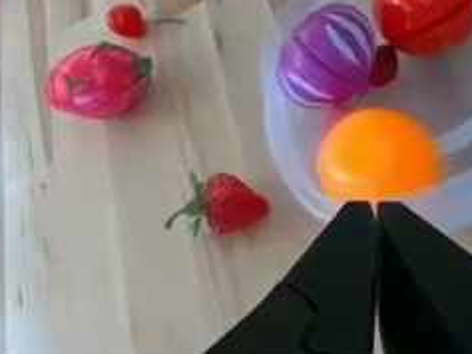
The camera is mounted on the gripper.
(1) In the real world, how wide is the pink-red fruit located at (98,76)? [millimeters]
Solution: About 59 mm.
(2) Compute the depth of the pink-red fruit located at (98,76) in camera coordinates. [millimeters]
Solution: About 395 mm.
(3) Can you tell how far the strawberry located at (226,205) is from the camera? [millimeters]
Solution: About 342 mm.
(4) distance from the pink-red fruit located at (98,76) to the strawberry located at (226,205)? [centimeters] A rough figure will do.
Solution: About 12 cm.
